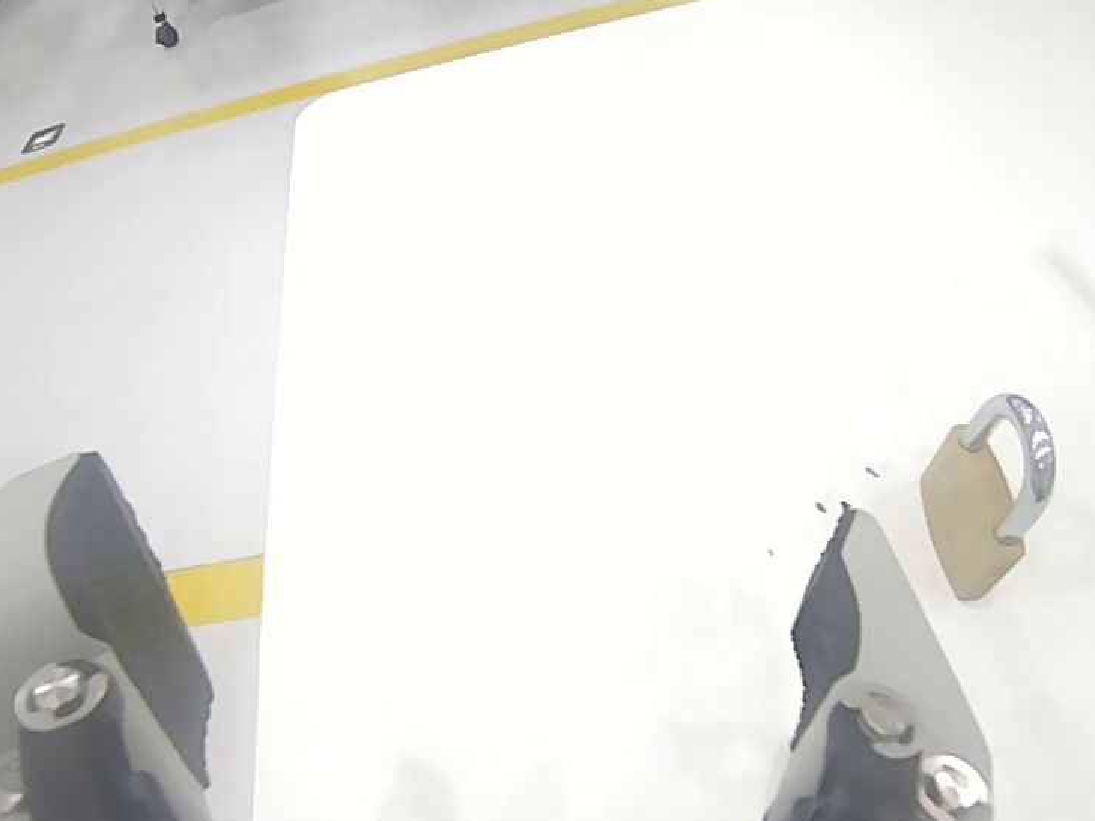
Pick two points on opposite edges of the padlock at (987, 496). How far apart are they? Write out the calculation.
True size ≈ 3.6 cm
Edges: (927, 468), (1036, 519)
Size in pixels = √((1036 − 927)² + (519 − 468)²) = 120 px
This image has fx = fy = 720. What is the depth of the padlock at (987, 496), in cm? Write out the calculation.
Distance from the camera = focal length × true size / size in pixels = 720 × 3.6 / 120 = 21.6 cm
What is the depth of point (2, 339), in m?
1.664
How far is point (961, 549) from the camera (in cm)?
22.5
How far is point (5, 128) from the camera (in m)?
2.384
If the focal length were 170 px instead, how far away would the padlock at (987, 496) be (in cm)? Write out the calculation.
Distance from the camera = focal length × true size / size in pixels = 170 × 3.6 / 120 = 5.1 cm
